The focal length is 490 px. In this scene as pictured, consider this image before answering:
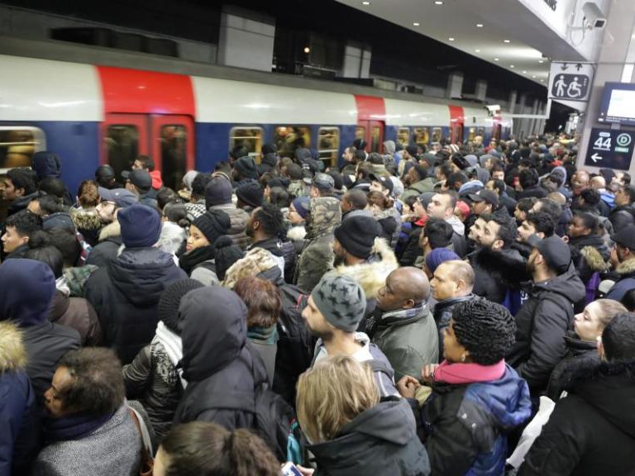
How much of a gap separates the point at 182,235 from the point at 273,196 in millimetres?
1358

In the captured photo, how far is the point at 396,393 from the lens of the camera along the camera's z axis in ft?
6.30

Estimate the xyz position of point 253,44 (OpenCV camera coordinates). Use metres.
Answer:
(-1.96, -5.89, 14.76)

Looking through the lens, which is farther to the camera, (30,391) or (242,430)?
(30,391)

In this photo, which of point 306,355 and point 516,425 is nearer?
point 516,425

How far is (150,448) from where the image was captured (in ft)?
6.21

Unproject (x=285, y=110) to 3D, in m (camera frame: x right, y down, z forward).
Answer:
(-0.60, -2.38, 9.06)

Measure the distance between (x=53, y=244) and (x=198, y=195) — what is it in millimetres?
2082

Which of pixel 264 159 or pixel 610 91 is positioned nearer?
pixel 264 159

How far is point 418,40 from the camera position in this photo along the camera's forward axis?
19946 mm

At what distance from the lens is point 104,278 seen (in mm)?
2762

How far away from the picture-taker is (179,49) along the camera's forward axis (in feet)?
43.1

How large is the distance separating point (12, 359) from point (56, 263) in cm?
126

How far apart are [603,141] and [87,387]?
459 inches

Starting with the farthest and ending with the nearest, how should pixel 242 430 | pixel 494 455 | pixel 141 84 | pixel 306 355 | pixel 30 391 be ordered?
pixel 141 84 → pixel 306 355 → pixel 494 455 → pixel 30 391 → pixel 242 430

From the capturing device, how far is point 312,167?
7.63m

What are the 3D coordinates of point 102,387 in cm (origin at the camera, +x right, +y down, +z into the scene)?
(-74, 51, 164)

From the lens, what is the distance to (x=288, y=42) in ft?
58.4

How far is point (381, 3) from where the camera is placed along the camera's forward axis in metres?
11.9

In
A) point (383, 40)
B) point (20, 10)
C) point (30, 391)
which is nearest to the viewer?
point (30, 391)

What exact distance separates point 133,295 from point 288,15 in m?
14.7

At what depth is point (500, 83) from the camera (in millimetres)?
38882

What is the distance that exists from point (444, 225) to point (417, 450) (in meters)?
2.49
